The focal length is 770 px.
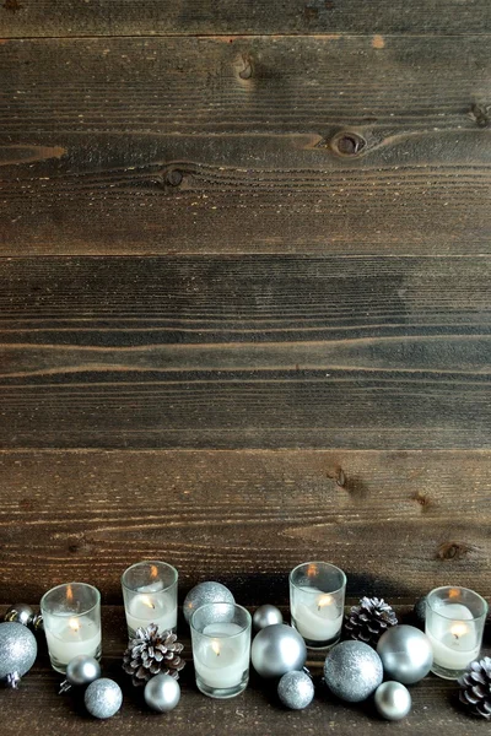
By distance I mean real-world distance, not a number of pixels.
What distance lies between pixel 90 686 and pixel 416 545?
461 mm

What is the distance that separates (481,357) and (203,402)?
364 mm

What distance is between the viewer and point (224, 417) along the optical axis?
1013 millimetres

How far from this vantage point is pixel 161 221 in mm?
963

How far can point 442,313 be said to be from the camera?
98 cm

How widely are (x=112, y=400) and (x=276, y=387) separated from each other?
0.71ft

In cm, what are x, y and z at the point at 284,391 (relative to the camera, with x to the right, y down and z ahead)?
(5, 3, 100)

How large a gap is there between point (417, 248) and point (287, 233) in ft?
0.54

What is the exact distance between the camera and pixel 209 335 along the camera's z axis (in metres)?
0.99

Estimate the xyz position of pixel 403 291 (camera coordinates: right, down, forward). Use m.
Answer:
(0.20, -0.10, 0.97)

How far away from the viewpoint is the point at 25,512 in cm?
105

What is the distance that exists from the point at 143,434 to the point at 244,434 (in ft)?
0.44

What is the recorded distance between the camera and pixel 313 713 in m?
0.87

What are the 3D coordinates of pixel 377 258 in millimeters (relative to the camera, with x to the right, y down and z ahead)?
(166, -138, 967)

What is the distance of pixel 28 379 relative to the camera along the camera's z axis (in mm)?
1009

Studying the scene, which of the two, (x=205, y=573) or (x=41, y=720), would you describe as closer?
(x=41, y=720)

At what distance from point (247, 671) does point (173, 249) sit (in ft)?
1.70

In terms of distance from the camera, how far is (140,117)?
93cm

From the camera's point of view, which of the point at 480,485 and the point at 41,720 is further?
the point at 480,485

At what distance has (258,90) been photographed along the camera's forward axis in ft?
3.02
